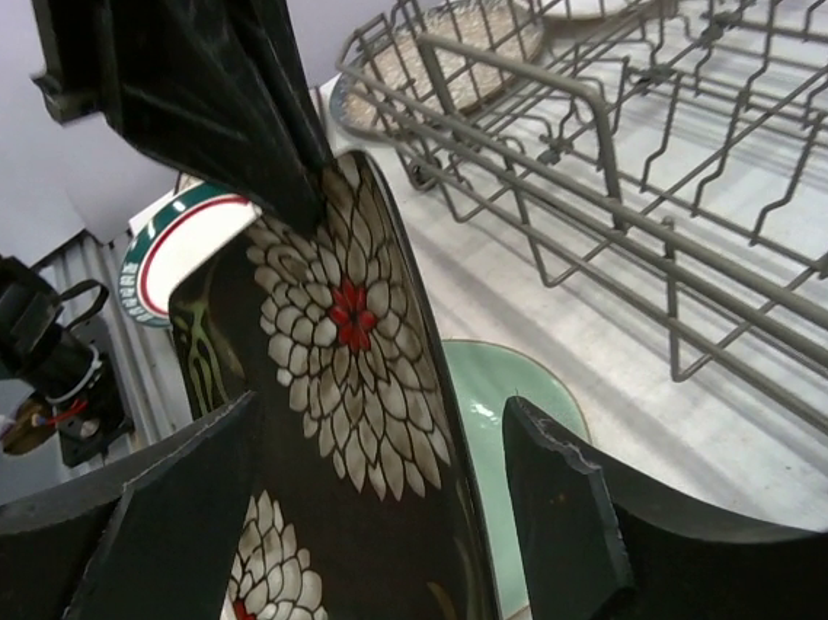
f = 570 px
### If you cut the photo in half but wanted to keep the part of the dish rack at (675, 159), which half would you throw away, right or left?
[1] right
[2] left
[2] left

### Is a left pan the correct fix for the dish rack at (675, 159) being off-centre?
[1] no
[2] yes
[1] no

